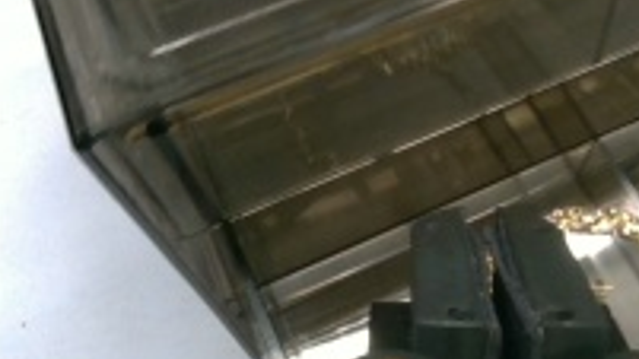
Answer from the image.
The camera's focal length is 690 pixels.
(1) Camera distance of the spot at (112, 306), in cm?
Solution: 19.1 cm
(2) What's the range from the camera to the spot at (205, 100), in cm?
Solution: 9.4 cm
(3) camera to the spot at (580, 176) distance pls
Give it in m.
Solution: 0.192 m
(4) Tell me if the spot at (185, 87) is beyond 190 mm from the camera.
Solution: No
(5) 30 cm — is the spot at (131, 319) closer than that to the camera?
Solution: Yes
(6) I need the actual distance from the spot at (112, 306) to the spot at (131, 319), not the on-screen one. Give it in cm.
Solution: 0.7 cm
